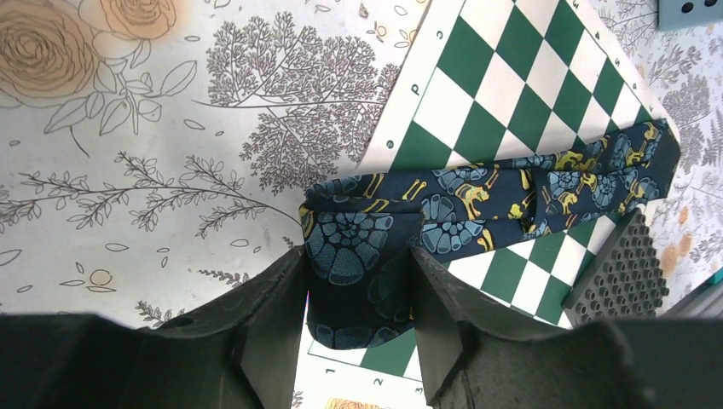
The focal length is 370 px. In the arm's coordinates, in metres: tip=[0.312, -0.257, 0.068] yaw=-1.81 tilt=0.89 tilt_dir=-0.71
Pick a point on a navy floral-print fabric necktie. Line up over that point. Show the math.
Navy floral-print fabric necktie: at (463, 210)
Where the gripper would land: (357, 254)
Offset right in the image ≈ 0.099 m
Offset up in the image ≈ 0.008 m
Image right, in the arm's axes = (cos(yaw), sin(yaw)) = (cos(-1.81), sin(-1.81)) = (-0.237, -0.972)
Image up, in the arm's axes = (-sin(yaw), cos(yaw)) = (0.972, -0.237)
Move = offset right * image right + offset up * image up = 0.099 * (-0.237, -0.972) + 0.008 * (0.972, -0.237) = (-0.016, -0.098) m
New position = tip + move = (0.312, -0.257) + (-0.016, -0.098) = (0.296, -0.355) m
Length of the move = sqrt((-0.016)^2 + (-0.098)^2) = 0.099 m
Lined up already (within 0.02 m)? 0.099 >= 0.02, so no
